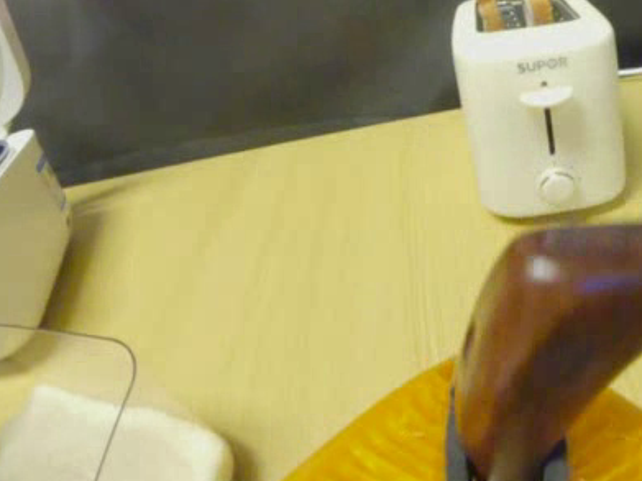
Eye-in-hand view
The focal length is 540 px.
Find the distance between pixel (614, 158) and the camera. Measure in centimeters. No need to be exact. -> 36 centimeters
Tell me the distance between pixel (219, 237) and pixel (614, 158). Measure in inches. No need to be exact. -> 15 inches
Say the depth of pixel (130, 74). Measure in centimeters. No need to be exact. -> 80 centimeters
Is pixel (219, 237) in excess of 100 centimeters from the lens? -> No
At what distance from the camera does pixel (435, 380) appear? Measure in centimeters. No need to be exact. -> 13 centimeters
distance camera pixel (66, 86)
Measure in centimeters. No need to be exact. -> 84 centimeters
